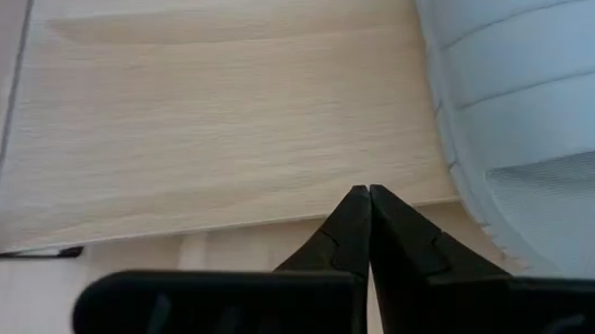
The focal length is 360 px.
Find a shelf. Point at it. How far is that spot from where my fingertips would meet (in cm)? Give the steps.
Where the fingertips would meet: pixel (368, 200), depth ≈ 11.0 cm
Shelf: pixel (222, 79), depth ≈ 18.3 cm
Forward = object depth - fingertip depth = 18.3 - 11.0 = 7.3 cm
Right of the fingertips ≈ -6.8 cm
Down from the fingertips ≈ -4.9 cm
Straight-line distance = √(forward² + right² + down²) = √(7.3² + (-6.8)² + (-4.9)²) = 11.1 cm
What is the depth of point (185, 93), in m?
0.180
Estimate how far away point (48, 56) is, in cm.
18.3
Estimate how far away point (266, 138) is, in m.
0.173
